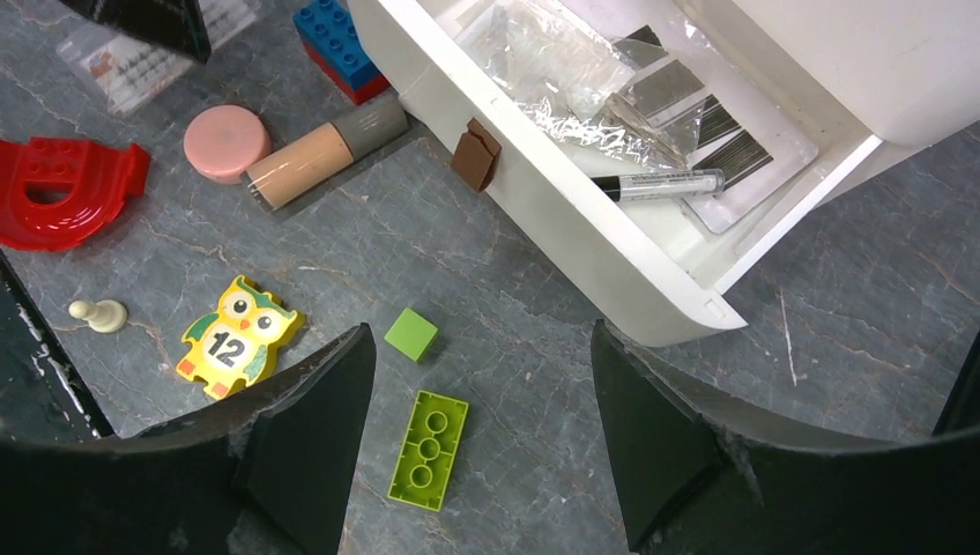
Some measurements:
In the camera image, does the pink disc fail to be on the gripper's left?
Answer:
No.
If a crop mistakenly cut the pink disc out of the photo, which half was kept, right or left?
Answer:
Right.
